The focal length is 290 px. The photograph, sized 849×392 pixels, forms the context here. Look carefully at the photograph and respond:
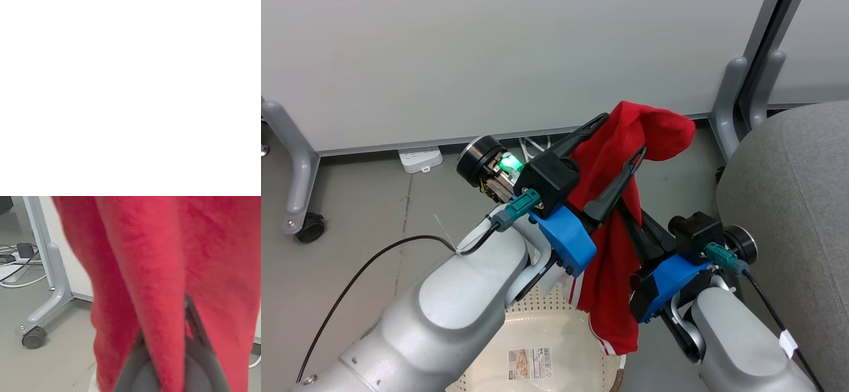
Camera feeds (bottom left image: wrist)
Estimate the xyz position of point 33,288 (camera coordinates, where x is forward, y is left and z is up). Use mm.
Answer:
(1149, 363, 21)

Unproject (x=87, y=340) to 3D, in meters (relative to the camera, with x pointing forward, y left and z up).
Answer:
(0.852, 0.120, -0.132)

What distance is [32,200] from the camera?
2.638 feet

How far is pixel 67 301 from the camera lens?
3.054ft

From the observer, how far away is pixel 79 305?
1.012 metres

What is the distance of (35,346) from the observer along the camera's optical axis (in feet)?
2.804

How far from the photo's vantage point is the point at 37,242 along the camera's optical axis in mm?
988

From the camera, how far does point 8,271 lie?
125.5 centimetres

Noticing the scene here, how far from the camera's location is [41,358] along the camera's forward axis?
822 millimetres

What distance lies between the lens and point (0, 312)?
3.402 ft

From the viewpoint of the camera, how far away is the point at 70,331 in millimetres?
899

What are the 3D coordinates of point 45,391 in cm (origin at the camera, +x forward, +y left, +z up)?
(72.2, 20.2, -23.4)
